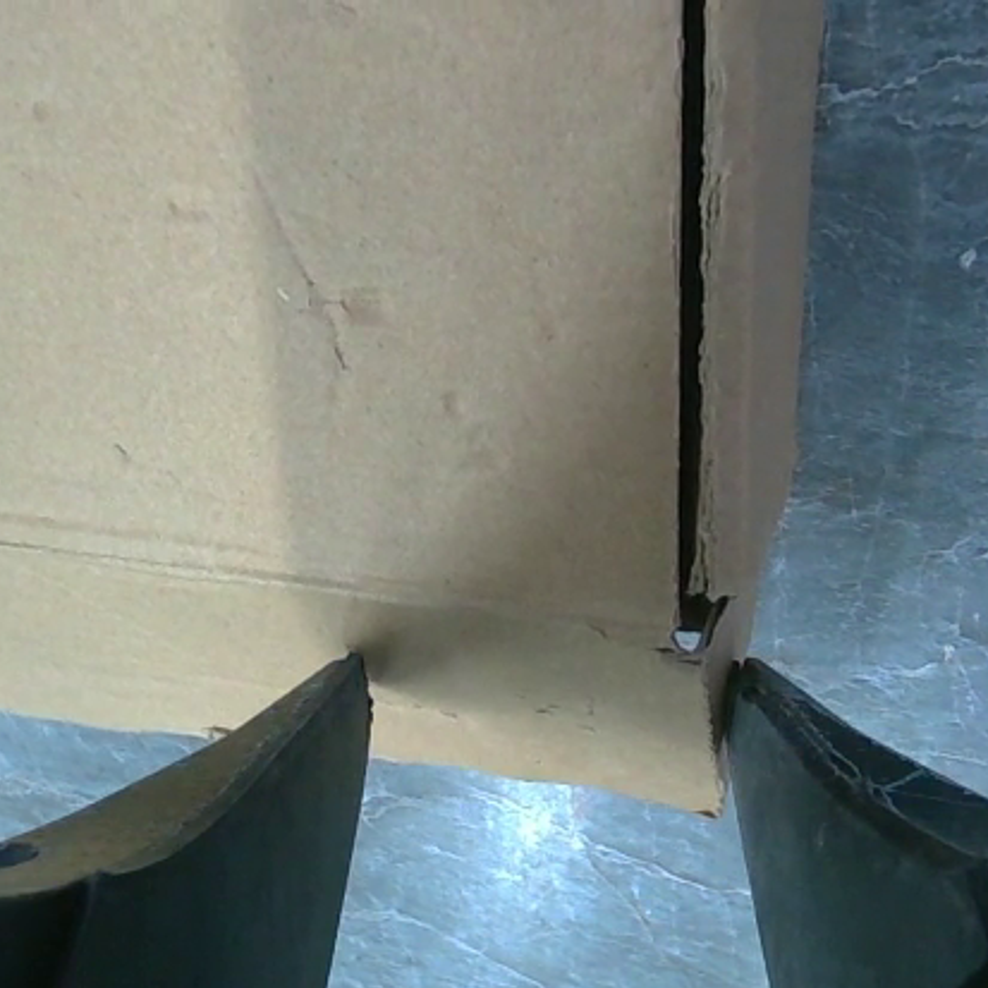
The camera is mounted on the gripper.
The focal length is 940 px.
Would you say the cardboard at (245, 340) is left or right of the gripper? Left
In the direction the fingers point, how far is the cardboard ahead of the jaws, in cm? Approximately 2.1 cm
